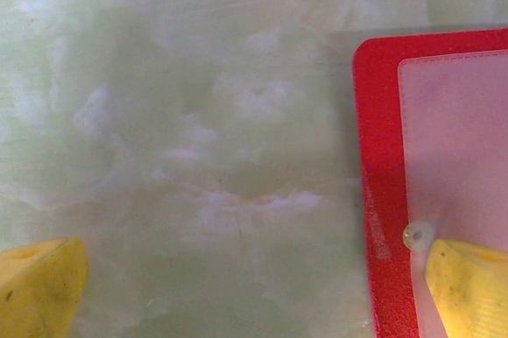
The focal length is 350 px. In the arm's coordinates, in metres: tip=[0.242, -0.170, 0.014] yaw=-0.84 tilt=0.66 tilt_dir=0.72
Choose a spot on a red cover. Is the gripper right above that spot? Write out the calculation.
Red cover: at (377, 58)
Going straight down, the gripper lands at: (256, 233)
Offset right in the picture ≈ 0.034 m
Offset up in the picture ≈ 0.050 m
Picture right, in the arm's axes = (cos(yaw), sin(yaw)) = (cos(-0.84), sin(-0.84)) = (0.667, -0.745)
Picture up, in the arm's axes = (-sin(yaw), cos(yaw)) = (0.745, 0.667)
Move = offset right × picture right + offset up × picture up = 0.034 × (0.667, -0.745) + 0.050 × (0.745, 0.667) = (0.060, 0.008) m
New position = tip + move = (0.242, -0.170) + (0.060, 0.008) = (0.302, -0.162) m
Distance to move = √(0.060² + 0.008²) = 0.061 m
Lined up (within 0.02 m)? 0.061 ≥ 0.02, so no
